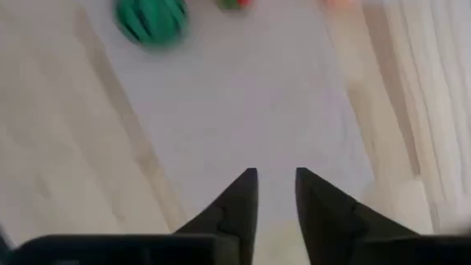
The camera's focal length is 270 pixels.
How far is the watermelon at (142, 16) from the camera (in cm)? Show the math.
Real size ≈ 5.8 cm
Endpoints: (114, 16), (187, 16)
Size in pixels = 187 - 114 = 73 px
Depth = focal length × real size / size in pixels = 270 × 5.8 / 73 = 21.5 cm
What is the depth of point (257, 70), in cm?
29.5
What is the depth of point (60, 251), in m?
0.04
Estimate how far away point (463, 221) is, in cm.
39.3
